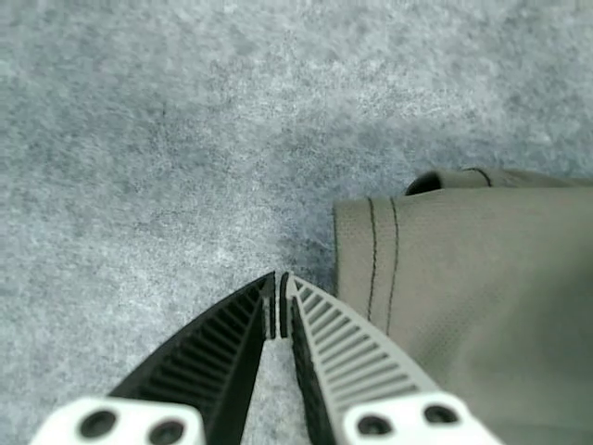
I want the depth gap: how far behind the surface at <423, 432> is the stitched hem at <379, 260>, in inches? 3
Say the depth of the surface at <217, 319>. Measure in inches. 4
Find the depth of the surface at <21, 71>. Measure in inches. 6
